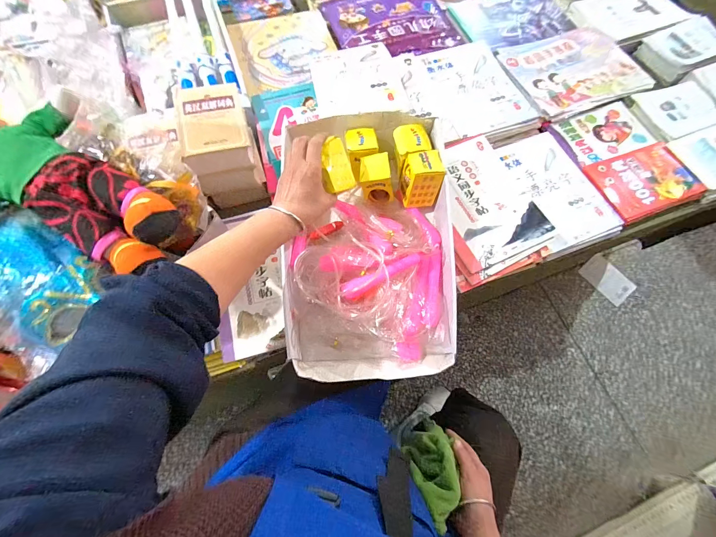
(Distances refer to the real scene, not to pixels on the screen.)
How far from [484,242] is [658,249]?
1117 mm

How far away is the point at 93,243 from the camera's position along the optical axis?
1.242ft

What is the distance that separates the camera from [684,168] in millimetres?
645

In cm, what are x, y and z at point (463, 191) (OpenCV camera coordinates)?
(20.1, -14.7, 59.4)

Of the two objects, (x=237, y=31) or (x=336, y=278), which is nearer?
(x=336, y=278)

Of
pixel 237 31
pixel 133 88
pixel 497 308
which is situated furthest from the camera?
pixel 497 308

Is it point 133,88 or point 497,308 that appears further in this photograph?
point 497,308

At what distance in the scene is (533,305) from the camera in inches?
44.06

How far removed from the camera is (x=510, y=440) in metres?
0.564

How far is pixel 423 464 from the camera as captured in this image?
1.578 ft

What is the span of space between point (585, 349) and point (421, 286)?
0.911m

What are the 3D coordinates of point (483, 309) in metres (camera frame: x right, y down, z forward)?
(0.447, 0.146, 1.104)

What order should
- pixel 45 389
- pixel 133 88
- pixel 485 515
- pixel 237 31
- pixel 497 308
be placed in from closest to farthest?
1. pixel 45 389
2. pixel 485 515
3. pixel 133 88
4. pixel 237 31
5. pixel 497 308

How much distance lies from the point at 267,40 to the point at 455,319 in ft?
2.650

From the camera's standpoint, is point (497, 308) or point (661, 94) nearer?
point (661, 94)

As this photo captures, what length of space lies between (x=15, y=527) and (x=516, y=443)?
645 mm

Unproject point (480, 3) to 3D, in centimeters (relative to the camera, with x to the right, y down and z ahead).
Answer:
(33.7, -72.7, 85.3)

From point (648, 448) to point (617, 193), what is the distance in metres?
0.863

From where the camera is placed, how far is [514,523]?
88.5 centimetres

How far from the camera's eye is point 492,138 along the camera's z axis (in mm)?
651

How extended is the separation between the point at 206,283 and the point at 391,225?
0.306 m

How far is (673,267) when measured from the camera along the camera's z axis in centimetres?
116.2

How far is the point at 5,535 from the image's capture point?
121mm
